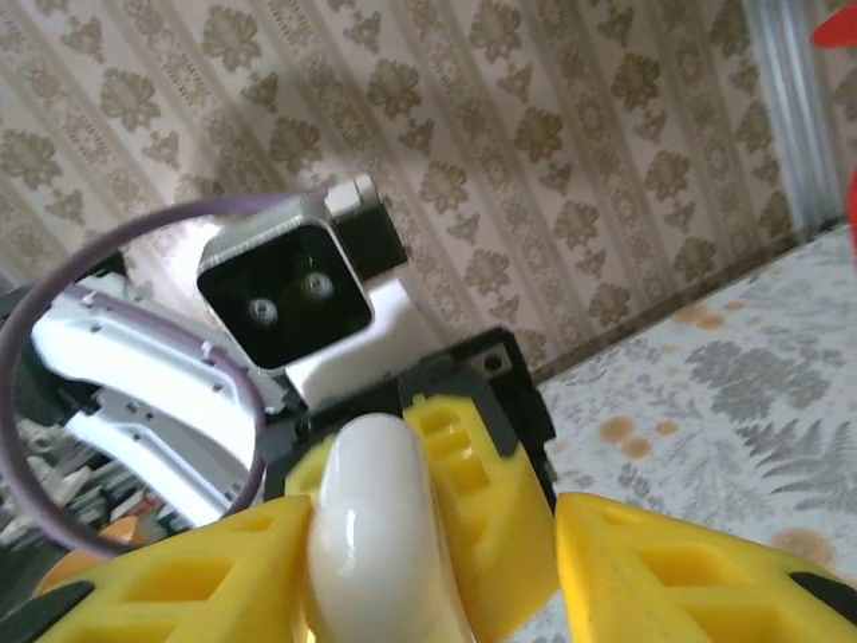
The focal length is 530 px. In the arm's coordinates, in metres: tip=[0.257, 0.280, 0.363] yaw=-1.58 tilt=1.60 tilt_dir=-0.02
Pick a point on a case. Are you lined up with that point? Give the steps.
Case: at (382, 536)
Spot straight below the gripper: (439, 520)
Offset right in the picture ≈ -0.003 m
Offset up in the picture ≈ -0.014 m
Picture right, in the arm's axes = (cos(yaw), sin(yaw)) = (cos(-1.58), sin(-1.58)) = (-0.009, -1.000)
Picture up, in the arm's axes = (-sin(yaw), cos(yaw)) = (1.000, -0.009)
Move = offset right * picture right + offset up * picture up = -0.003 * (-0.009, -1.000) + (-0.014) * (1.000, -0.009) = (-0.014, 0.003) m
Target = tip + move = (0.257, 0.280) + (-0.014, 0.003) = (0.243, 0.283) m
Length of the move = sqrt((-0.014)^2 + 0.003^2) = 0.014 m
Lined up (within 0.02 m)? 0.014 < 0.02, so yes
